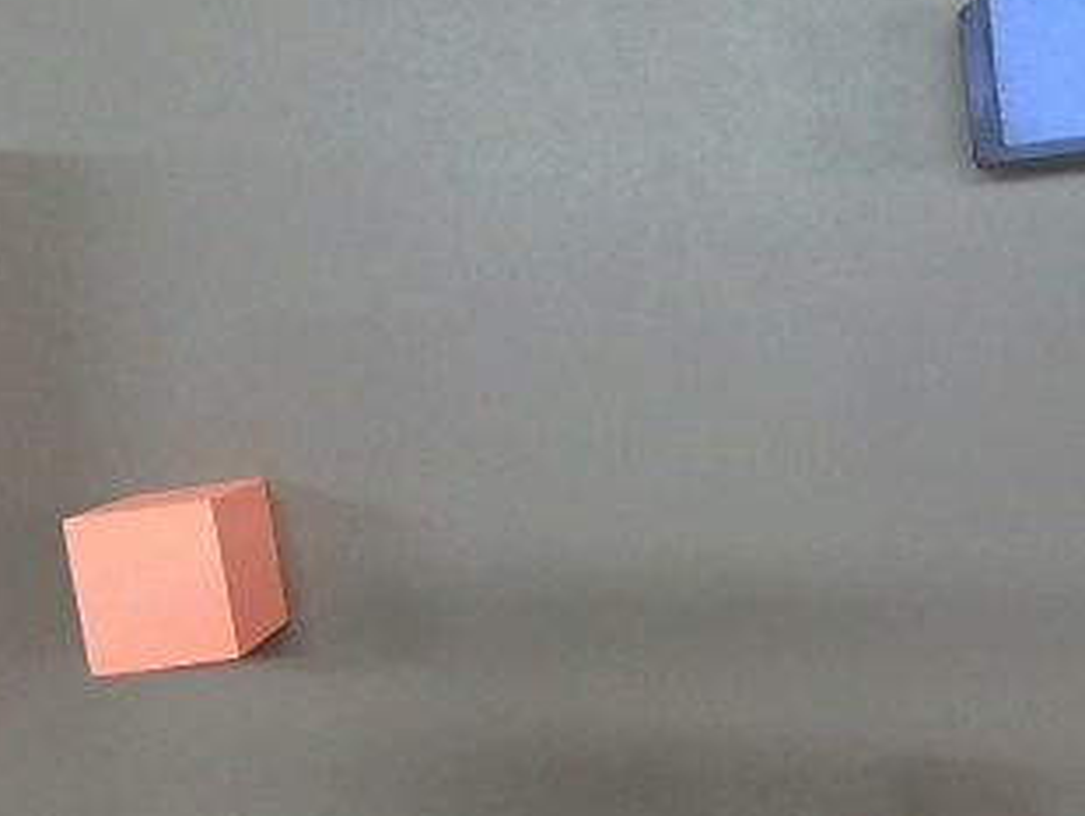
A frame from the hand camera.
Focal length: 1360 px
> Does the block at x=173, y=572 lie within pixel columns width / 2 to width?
no
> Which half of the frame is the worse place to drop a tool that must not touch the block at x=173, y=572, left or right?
left
